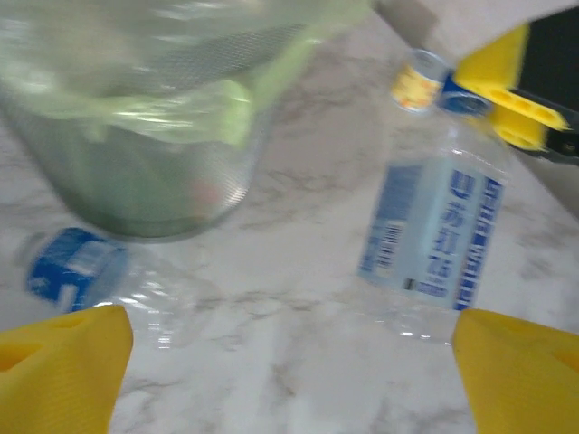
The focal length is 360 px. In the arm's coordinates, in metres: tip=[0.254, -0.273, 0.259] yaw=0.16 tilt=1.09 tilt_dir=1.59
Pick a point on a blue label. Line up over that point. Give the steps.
Blue label: at (77, 258)
Where the gripper would land: (215, 399)
Gap right in the image ≈ -0.120 m
Gap up in the image ≈ 0.086 m
Image right, in the arm's axes = (cos(yaw), sin(yaw)) = (cos(0.16), sin(0.16)) = (0.987, 0.159)
Image up, in the arm's axes = (-sin(yaw), cos(yaw)) = (-0.159, 0.987)
Move = gap right × image right + gap up × image up = -0.120 × (0.987, 0.159) + 0.086 × (-0.159, 0.987) = (-0.132, 0.066) m
New position = tip + move = (0.254, -0.273) + (-0.132, 0.066) = (0.122, -0.207) m
Distance to move = √((-0.132)² + 0.066²) = 0.148 m
Lined up already (within 0.02 m)? 0.148 ≥ 0.02, so no
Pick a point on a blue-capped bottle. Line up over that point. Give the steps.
Blue-capped bottle: at (441, 194)
Where the gripper would land: (215, 399)
Gap right in the image ≈ 0.088 m
Gap up in the image ≈ 0.082 m
Image right, in the arm's axes = (cos(yaw), sin(yaw)) = (cos(0.16), sin(0.16)) = (0.987, 0.159)
Image up, in the arm's axes = (-sin(yaw), cos(yaw)) = (-0.159, 0.987)
Move = gap right × image right + gap up × image up = 0.088 × (0.987, 0.159) + 0.082 × (-0.159, 0.987) = (0.074, 0.095) m
New position = tip + move = (0.254, -0.273) + (0.074, 0.095) = (0.328, -0.178) m
Distance to move = √(0.074² + 0.095²) = 0.120 m
Lined up already (within 0.02 m)? 0.120 ≥ 0.02, so no
